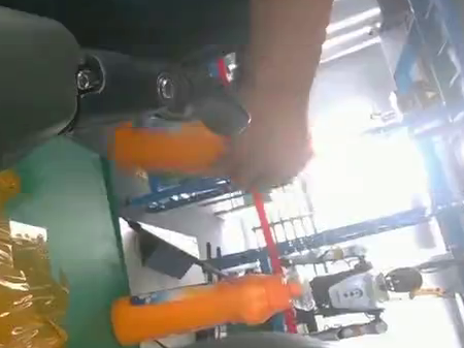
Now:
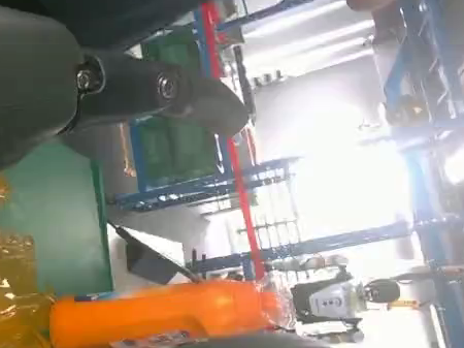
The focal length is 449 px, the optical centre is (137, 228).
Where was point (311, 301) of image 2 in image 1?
[331, 293]
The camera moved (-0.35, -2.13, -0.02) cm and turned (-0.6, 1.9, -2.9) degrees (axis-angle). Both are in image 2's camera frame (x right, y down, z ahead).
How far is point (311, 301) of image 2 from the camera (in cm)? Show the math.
In image 1: (331, 293)
Lens distortion: small
Corrected for the turn = (331, 293) rotated by (0.6, -1.9, 2.9) degrees = (310, 297)
Parallax in y = 297 - 301 = -4 px, too small to triangulate
Depth ≈ 265.2 cm
